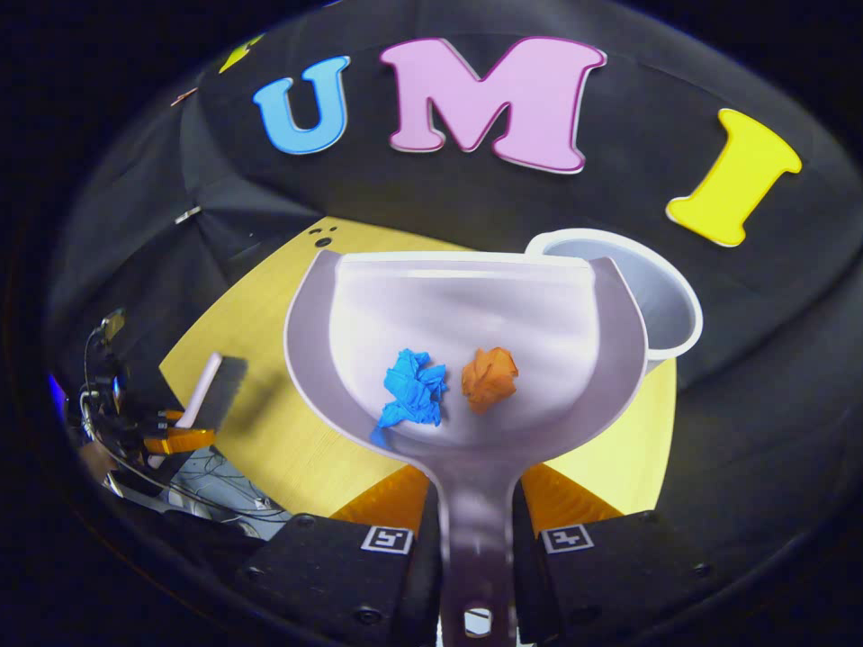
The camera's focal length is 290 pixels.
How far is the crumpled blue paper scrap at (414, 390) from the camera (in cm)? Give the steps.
True size ≈ 3.5 cm
Endpoints: (384, 387), (443, 394)
Size in pixels = √((443 - 384)² + (394 - 387)²) = 59 px
Distance = focal length · true size / size in pixels = 290 · 3.5 / 59 = 17.2 cm
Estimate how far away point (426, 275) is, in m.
0.194
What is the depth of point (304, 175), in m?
0.556
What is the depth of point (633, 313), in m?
0.154
